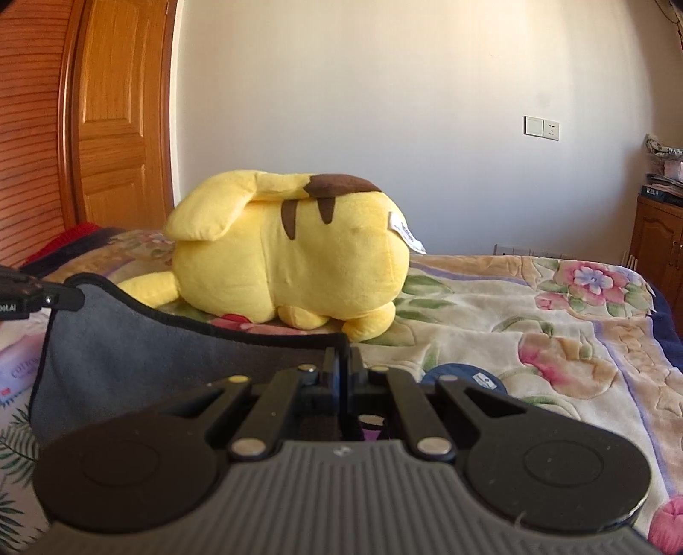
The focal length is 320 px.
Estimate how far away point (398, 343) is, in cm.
41.4
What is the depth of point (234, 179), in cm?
43.3
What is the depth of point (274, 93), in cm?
129.4
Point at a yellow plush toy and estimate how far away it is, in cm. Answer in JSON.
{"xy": [307, 249], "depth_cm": 41.4}
